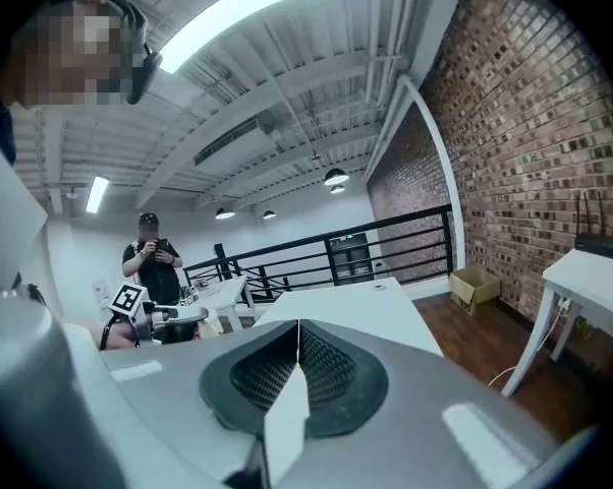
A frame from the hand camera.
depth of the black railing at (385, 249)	4.88 m
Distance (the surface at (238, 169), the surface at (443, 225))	3.96 m
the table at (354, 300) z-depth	0.58 m
